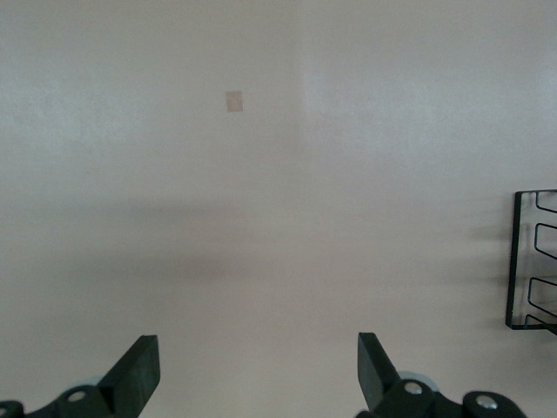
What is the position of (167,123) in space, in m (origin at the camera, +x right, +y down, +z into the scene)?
(-0.172, -0.136, 0.509)

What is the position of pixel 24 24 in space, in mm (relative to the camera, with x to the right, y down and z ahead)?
(-372, -273, 487)

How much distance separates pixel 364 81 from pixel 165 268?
1.390 feet

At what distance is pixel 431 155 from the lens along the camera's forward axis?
1.680ft

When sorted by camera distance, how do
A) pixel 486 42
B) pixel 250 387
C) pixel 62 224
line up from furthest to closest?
1. pixel 250 387
2. pixel 62 224
3. pixel 486 42

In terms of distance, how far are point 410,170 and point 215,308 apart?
0.382 m

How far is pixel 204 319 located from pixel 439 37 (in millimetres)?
563

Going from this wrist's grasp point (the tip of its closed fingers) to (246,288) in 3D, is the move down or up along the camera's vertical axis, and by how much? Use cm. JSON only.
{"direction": "down", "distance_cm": 6.1}

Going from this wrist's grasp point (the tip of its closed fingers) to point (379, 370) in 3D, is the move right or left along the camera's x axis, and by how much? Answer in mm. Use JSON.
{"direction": "right", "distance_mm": 45}

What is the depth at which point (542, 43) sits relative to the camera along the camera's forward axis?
1.586 feet

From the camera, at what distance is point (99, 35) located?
488 millimetres

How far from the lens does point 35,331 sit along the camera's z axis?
568 millimetres

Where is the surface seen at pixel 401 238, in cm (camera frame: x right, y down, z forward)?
(19.1, 4.0, 53.4)

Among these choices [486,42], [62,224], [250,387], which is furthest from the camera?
[250,387]

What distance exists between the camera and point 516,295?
54.4 centimetres

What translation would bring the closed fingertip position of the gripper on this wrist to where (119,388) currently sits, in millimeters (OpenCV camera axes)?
(-45, -2, -49)

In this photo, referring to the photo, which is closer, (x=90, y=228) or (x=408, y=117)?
(x=408, y=117)

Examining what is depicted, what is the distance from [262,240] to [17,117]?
418 millimetres

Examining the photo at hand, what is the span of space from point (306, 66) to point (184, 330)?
18.22 inches

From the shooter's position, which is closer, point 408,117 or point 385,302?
point 408,117

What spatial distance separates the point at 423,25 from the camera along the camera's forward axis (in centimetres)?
48.1

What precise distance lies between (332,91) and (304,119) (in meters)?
0.058

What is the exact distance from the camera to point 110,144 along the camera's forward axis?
0.515m

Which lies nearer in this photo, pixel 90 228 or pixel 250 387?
pixel 90 228

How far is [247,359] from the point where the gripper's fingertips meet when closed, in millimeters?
451

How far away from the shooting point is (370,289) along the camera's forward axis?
54.9cm

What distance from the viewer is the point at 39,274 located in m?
0.551
